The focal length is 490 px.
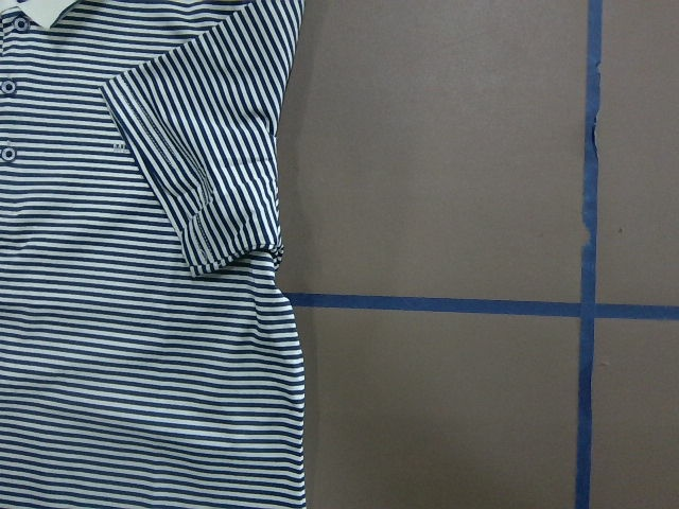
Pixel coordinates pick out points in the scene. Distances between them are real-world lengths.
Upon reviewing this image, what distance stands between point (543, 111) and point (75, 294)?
366mm

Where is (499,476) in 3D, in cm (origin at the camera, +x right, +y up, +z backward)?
(11.1, -15.8, -34.5)

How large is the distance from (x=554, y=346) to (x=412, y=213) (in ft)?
0.45

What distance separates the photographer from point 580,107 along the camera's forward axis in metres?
0.35

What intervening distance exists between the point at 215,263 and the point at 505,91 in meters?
0.24

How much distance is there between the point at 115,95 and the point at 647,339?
0.42 meters

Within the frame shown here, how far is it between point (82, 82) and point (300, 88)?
0.17 metres

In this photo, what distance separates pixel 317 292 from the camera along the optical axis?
0.36 meters

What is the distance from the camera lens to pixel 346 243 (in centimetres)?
35.8

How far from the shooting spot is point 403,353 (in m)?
0.35

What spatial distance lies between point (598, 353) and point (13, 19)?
0.50 m

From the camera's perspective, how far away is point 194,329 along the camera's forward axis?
13.97 inches

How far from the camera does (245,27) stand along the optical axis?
0.35 meters

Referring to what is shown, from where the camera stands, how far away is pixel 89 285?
361 mm

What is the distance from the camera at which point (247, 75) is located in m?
0.36

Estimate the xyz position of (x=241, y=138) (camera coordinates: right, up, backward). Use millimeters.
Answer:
(-70, 81, -345)

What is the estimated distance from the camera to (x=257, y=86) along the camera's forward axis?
1.165ft

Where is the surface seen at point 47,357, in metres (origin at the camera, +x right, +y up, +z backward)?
(-0.216, -0.077, -0.360)
